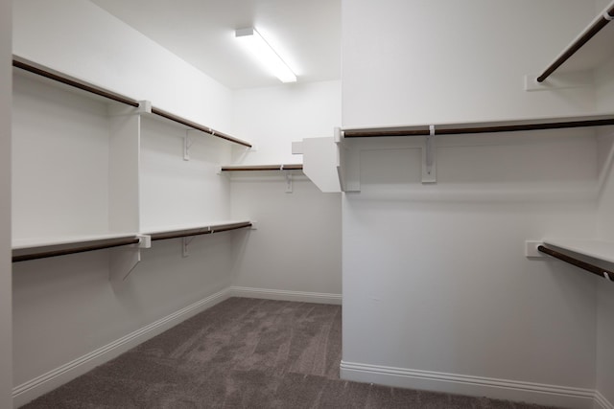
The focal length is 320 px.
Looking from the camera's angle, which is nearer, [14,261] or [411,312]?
[14,261]

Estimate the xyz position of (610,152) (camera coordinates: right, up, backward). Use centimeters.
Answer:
(156, 27, -167)

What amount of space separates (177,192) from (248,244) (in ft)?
3.91

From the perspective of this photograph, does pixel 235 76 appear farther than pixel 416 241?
Yes

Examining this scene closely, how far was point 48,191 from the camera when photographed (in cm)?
195

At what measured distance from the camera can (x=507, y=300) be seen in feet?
6.23

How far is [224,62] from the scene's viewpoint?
10.6 feet

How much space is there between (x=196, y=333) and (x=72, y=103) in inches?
78.8

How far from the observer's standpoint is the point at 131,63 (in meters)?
2.56

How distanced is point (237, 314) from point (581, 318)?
9.04 ft

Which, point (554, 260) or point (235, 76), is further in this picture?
point (235, 76)

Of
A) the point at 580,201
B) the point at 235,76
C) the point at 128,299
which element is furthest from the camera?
the point at 235,76

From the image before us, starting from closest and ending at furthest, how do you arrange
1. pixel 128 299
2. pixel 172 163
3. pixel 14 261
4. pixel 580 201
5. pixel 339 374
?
pixel 14 261
pixel 580 201
pixel 339 374
pixel 128 299
pixel 172 163

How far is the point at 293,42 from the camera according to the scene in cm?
281

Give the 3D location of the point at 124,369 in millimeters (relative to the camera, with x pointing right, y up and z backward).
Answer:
(-1247, -1125, -2209)

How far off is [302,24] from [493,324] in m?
2.49

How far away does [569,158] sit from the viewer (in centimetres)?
182

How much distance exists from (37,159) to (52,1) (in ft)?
3.21

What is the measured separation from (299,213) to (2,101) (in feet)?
9.93

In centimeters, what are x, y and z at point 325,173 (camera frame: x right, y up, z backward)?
(13, 21, -227)

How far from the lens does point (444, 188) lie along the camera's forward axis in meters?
1.99

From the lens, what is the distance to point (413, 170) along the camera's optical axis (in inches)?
80.6

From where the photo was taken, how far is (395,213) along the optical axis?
2064 millimetres
